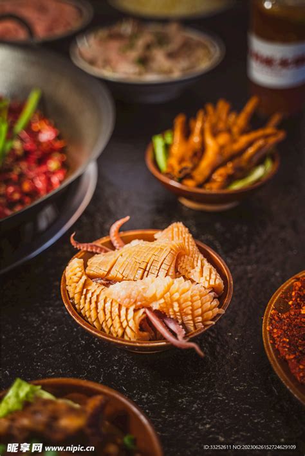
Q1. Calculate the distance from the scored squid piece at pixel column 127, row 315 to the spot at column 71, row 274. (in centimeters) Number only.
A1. 5.4

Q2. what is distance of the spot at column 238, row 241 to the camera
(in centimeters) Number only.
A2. 62.4

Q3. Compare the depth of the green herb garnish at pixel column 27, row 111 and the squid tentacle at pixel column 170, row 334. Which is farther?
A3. green herb garnish

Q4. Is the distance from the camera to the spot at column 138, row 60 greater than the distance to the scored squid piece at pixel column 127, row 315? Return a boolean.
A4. true

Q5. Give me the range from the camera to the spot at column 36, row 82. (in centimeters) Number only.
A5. 78.8

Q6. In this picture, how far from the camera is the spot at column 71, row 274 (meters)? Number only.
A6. 0.494

